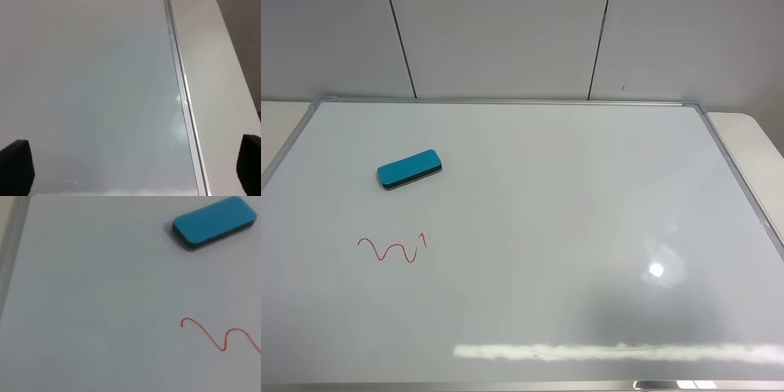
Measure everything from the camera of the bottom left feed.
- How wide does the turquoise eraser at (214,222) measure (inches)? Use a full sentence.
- The turquoise eraser at (214,222) measures 2.0in across.
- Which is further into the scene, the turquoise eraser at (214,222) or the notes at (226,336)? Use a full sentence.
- Seen from the camera, of the turquoise eraser at (214,222) and the notes at (226,336) the further one is the turquoise eraser.
